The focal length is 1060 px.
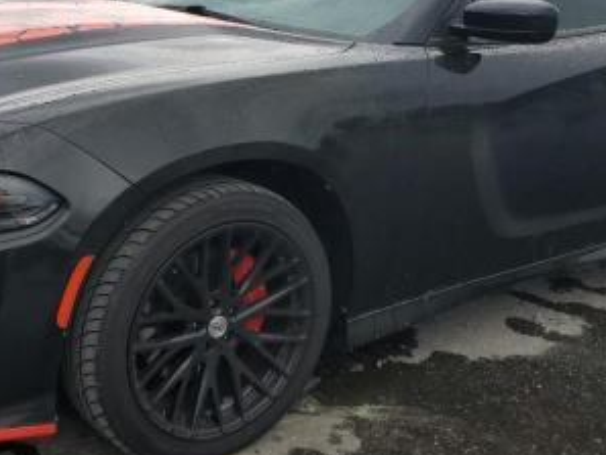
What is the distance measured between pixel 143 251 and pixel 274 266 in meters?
0.46

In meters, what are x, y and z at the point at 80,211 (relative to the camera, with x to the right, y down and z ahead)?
(-0.50, -0.04, 2.39)

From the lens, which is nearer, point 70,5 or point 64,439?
point 64,439

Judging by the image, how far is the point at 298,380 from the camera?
2971 mm

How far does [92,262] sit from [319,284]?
0.72 m

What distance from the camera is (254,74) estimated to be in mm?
2766

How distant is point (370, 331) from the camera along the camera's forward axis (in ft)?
10.4

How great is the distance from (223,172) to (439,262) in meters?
0.85

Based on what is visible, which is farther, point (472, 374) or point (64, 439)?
point (472, 374)

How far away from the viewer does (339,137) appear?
288cm

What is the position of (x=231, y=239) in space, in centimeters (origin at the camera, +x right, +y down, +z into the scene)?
(-18, 3, 272)

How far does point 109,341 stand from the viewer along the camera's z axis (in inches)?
98.5

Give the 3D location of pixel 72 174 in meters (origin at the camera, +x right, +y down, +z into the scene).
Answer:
(-0.52, -0.12, 2.39)

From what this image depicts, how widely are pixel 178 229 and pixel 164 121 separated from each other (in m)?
0.26

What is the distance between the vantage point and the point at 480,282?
345 centimetres

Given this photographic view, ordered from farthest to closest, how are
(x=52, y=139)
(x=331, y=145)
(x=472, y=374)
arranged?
(x=472, y=374) → (x=331, y=145) → (x=52, y=139)

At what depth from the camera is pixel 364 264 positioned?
3061mm

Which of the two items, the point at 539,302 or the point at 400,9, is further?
the point at 539,302

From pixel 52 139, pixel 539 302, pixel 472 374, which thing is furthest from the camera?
pixel 539 302

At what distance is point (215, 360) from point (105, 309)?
1.29 feet

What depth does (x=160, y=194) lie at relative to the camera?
8.45 ft

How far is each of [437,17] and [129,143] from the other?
3.84ft

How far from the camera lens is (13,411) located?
2459 millimetres
